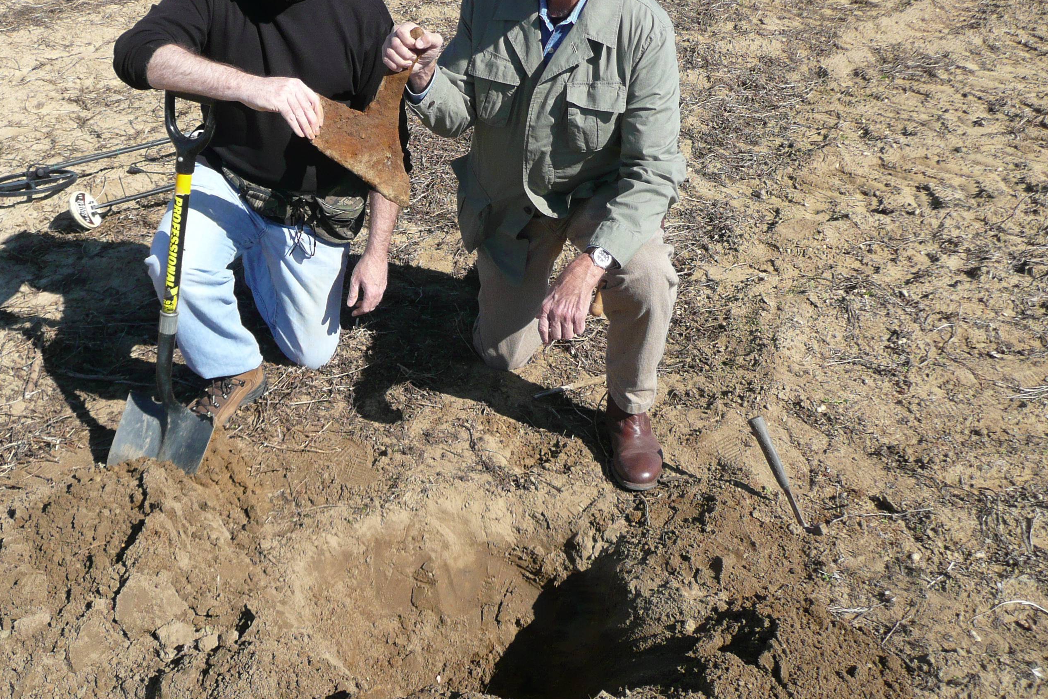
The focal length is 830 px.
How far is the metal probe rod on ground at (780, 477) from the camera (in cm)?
277.7
